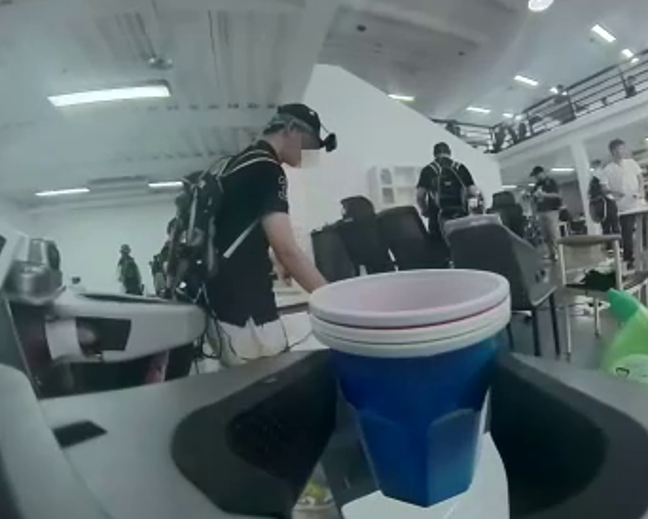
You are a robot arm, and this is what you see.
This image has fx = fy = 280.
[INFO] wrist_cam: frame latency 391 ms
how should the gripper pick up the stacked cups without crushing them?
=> gently, around the sides
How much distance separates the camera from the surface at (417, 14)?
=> Around 4.74 metres.
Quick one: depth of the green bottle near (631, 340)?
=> Around 0.20 metres.
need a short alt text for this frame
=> A stack of plastic cups in front of a gripper, with people wearing backpacks in a large white hall.
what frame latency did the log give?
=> The log gave a frame latency of 391 ms.
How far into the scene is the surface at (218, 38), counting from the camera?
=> Around 2.06 metres.
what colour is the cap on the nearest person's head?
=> The cap is black.
